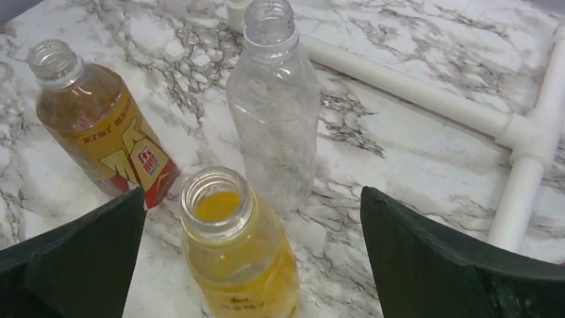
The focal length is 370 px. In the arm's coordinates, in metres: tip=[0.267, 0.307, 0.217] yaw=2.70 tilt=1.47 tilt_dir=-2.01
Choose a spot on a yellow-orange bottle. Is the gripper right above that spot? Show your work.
Yellow-orange bottle: pixel (88, 109)
Spot straight below the gripper: (251, 198)
Error right in the picture: about -0.118 m
Error up in the picture: about 0.097 m
Picture right, in the arm's axes = (cos(yaw), sin(yaw)) = (cos(2.70), sin(2.70)) = (-0.904, 0.427)
Picture up, in the arm's axes = (-sin(yaw), cos(yaw)) = (-0.427, -0.904)
Move = error right * picture right + error up * picture up = -0.118 * (-0.904, 0.427) + 0.097 * (-0.427, -0.904) = (0.065, -0.138) m
Goal = tip + move = (0.267, 0.307) + (0.065, -0.138) = (0.332, 0.169) m
Distance to move = sqrt(0.065^2 + (-0.138)^2) = 0.153 m
Lined up (within 0.02 m)? 0.153 >= 0.02, so no
